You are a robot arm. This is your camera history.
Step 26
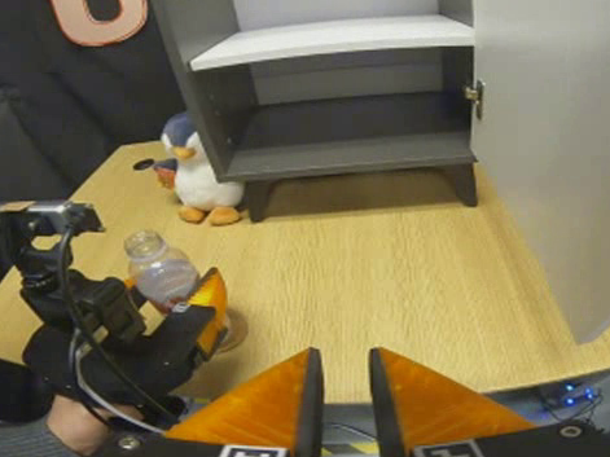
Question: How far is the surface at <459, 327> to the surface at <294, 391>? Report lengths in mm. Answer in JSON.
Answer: {"estimate_mm": 404}

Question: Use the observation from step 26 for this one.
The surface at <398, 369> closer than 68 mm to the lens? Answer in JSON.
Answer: {"estimate": false}

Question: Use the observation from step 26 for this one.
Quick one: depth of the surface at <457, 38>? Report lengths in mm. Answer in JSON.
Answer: {"estimate_mm": 430}

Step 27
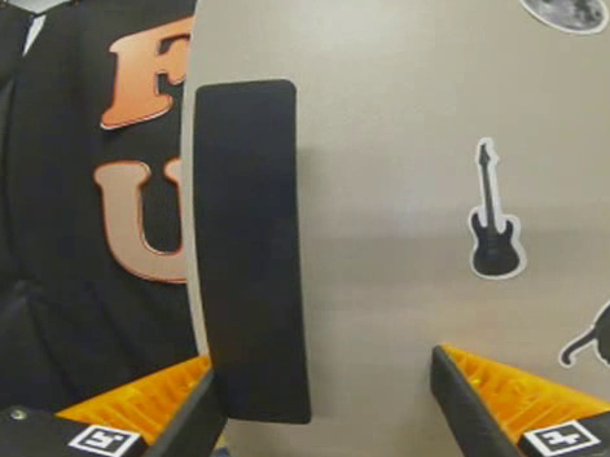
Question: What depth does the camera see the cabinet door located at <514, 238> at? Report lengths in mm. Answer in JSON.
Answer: {"estimate_mm": 147}

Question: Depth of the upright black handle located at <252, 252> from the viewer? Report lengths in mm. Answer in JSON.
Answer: {"estimate_mm": 126}

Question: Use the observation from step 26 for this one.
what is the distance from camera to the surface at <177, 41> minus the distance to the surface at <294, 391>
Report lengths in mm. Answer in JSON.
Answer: {"estimate_mm": 326}

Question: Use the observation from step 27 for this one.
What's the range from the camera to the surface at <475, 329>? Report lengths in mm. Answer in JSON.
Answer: {"estimate_mm": 150}

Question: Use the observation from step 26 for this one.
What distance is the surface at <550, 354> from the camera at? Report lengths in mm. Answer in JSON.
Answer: {"estimate_mm": 389}

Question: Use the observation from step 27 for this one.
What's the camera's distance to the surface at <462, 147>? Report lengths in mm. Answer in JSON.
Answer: {"estimate_mm": 149}

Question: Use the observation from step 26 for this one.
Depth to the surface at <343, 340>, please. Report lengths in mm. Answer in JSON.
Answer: {"estimate_mm": 479}

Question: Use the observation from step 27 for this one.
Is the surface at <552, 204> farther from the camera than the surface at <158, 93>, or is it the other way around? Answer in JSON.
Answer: {"estimate": "surface at <158, 93>"}

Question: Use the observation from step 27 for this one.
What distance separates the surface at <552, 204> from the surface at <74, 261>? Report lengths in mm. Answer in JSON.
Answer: {"estimate_mm": 888}

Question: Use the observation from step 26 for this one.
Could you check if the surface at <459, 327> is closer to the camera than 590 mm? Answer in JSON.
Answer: {"estimate": true}

